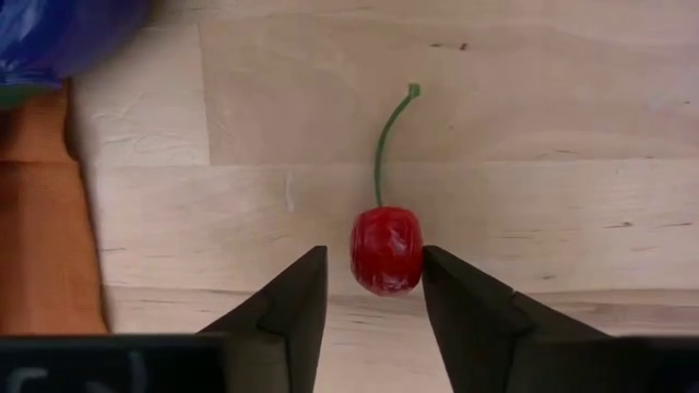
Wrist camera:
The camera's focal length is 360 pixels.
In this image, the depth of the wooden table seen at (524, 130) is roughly 11.1 cm.
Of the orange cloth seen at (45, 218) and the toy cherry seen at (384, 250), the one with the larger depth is the orange cloth.
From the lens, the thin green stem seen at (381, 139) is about 11.7 cm away.
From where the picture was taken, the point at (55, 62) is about 10.5 cm away.
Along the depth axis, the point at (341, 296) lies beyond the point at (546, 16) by 2.4 cm.
